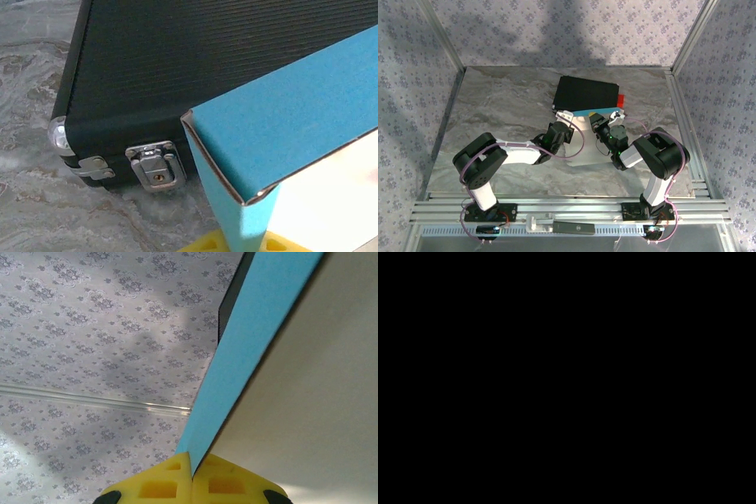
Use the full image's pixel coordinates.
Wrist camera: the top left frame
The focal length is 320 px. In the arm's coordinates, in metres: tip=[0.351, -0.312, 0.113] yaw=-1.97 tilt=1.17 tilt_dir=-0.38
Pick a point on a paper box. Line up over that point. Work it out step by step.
Paper box: pixel (340, 96)
Where the gripper would land: (242, 250)
Offset right in the picture: about 0.023 m
Offset up in the picture: about 0.016 m
Picture right, in the arm's axes = (cos(yaw), sin(yaw)) = (cos(-1.97), sin(-1.97)) = (-0.389, -0.921)
Picture up, in the arm's axes = (-sin(yaw), cos(yaw)) = (0.921, -0.389)
Move = offset right * picture right + offset up * picture up = 0.023 * (-0.389, -0.921) + 0.016 * (0.921, -0.389) = (0.006, -0.027) m
Goal = tip + move = (0.351, -0.312) + (0.006, -0.027) = (0.357, -0.339) m
Distance to move = sqrt(0.006^2 + (-0.027)^2) = 0.028 m
Lined up before moving (within 0.02 m)? 0.028 >= 0.02, so no
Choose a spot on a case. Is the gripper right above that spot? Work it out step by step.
Case: pixel (242, 23)
Where the gripper would land: (242, 250)
Offset right in the picture: about -0.001 m
Offset up in the picture: about 0.152 m
Picture right, in the arm's axes = (cos(yaw), sin(yaw)) = (cos(-1.97), sin(-1.97)) = (-0.389, -0.921)
Picture up, in the arm's axes = (-sin(yaw), cos(yaw)) = (0.921, -0.389)
Move = offset right * picture right + offset up * picture up = -0.001 * (-0.389, -0.921) + 0.152 * (0.921, -0.389) = (0.140, -0.058) m
Goal = tip + move = (0.351, -0.312) + (0.140, -0.058) = (0.491, -0.370) m
Distance to move = sqrt(0.140^2 + (-0.058)^2) = 0.152 m
Lined up (within 0.02 m)? 0.152 >= 0.02, so no
